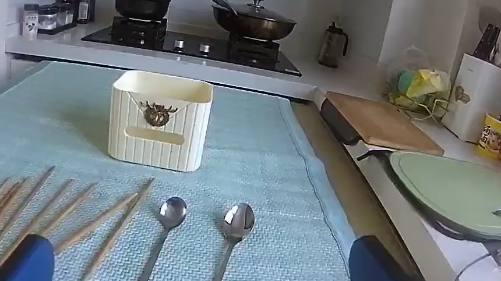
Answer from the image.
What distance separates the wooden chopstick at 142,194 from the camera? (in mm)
513
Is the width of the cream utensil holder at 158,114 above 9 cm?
Yep
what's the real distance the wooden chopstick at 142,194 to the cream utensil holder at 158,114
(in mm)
127
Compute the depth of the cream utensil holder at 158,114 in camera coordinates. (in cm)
55.9
